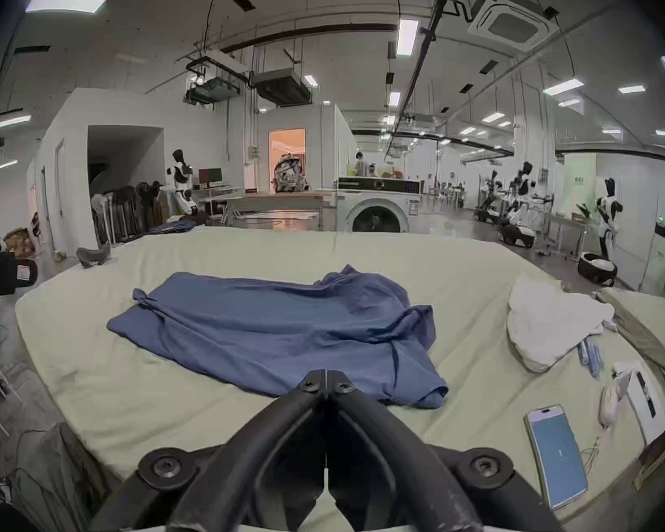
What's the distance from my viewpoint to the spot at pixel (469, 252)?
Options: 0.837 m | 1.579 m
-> 0.837 m
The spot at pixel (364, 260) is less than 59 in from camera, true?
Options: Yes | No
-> Yes
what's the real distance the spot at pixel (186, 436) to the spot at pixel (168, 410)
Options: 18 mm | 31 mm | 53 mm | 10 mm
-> 53 mm
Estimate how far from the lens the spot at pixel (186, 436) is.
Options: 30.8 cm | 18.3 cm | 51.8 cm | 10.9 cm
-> 18.3 cm
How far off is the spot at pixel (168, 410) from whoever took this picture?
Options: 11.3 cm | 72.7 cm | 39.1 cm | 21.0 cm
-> 21.0 cm
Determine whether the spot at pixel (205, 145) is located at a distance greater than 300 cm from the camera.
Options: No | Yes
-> Yes
